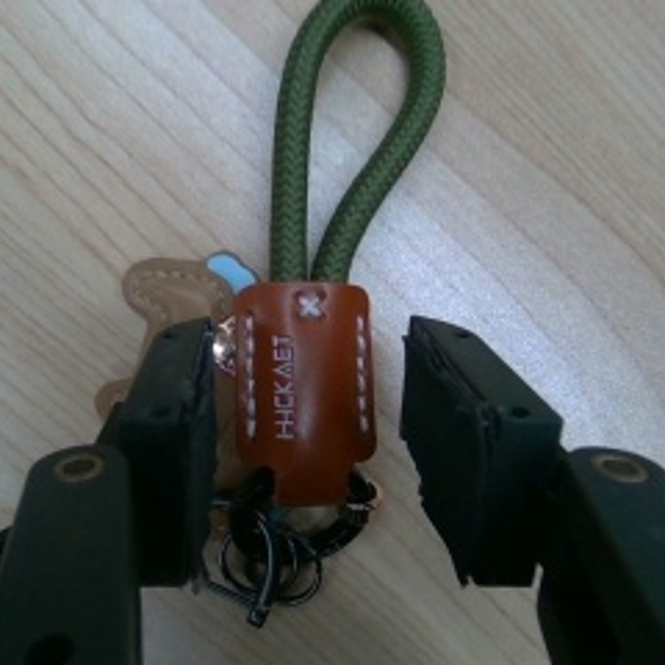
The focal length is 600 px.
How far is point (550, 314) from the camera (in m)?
0.124
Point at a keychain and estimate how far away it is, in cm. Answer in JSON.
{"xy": [295, 378], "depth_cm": 10.6}
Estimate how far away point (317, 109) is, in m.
0.127
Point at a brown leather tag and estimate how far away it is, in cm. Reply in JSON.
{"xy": [303, 320], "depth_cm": 10.7}
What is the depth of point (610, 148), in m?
0.125
